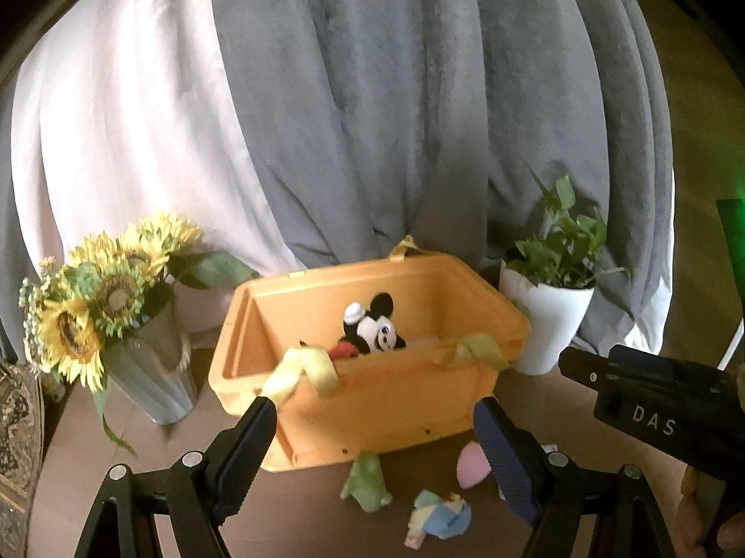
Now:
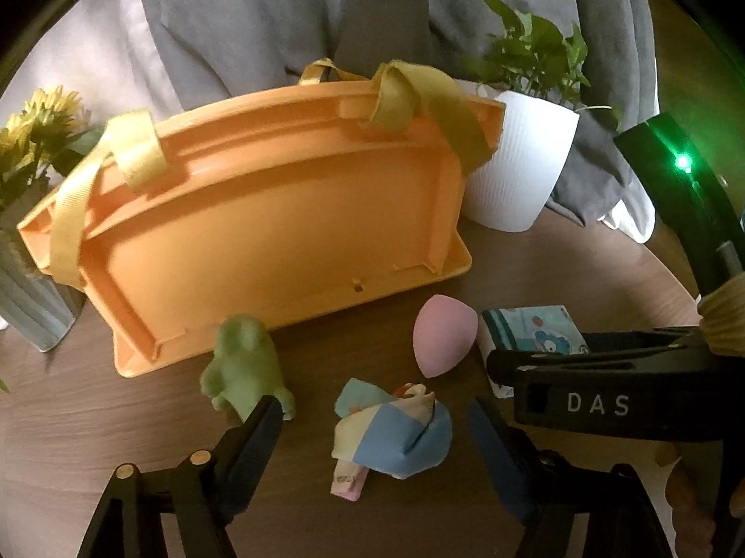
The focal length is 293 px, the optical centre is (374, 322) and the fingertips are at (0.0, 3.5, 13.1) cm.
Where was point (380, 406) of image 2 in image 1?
[437, 505]
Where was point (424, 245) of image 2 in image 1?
[470, 407]
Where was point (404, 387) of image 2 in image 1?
[450, 494]
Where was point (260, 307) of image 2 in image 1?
[367, 441]
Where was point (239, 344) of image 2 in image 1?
[366, 470]
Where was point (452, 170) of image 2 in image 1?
[490, 375]
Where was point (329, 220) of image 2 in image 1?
[418, 401]
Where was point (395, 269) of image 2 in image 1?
[451, 419]
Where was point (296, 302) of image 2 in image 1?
[389, 439]
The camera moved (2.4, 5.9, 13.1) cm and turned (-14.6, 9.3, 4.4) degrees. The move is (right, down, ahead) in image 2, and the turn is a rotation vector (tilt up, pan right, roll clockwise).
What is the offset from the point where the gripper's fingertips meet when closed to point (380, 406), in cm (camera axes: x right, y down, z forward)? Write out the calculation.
In image 1: (437, 505)
Lens distortion: too large to triangulate
Depth by eye ≈ 11.4 cm
Right of the camera = (x − centre x) × depth / focal length = (380 − 374) × 11.4 / 293 = 0.2 cm
Down from the camera = (y − centre y) × depth / focal length = (406 − 322) × 11.4 / 293 = 3.3 cm
From the fingertips = (right, down, depth) − fingertips = (0.2, 3.3, 11.4) − (0.0, 3.5, 13.1) = (0.2, -0.2, -1.7) cm
Between the fingers? yes
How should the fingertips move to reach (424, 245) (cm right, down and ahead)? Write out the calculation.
In image 1: (470, 407)
Lens distortion: too large to triangulate
Depth by eye ≈ 19.6 cm
Right of the camera ≈ 3.5 cm
Down from the camera ≈ -5.3 cm
From the fingertips = (right, down, depth) − fingertips = (3.5, -5.3, 19.6) − (0.0, 3.5, 13.1) = (3.5, -8.8, 6.5) cm
Between the fingers? no
